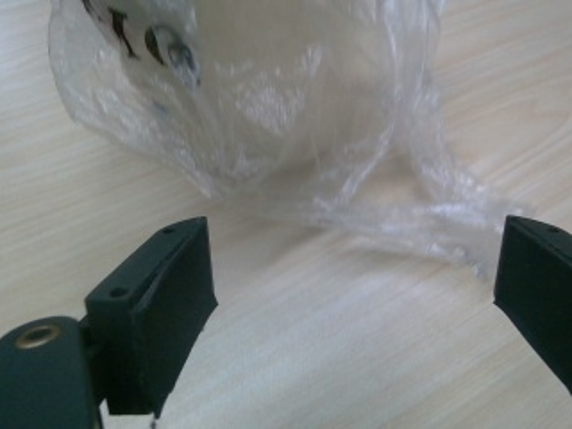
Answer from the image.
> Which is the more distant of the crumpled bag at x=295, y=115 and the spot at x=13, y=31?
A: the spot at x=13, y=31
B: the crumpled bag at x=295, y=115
A: the spot at x=13, y=31
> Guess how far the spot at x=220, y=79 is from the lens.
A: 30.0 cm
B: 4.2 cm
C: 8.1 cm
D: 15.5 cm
D: 15.5 cm
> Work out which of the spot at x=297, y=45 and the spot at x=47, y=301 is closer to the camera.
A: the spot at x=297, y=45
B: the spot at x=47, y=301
A: the spot at x=297, y=45
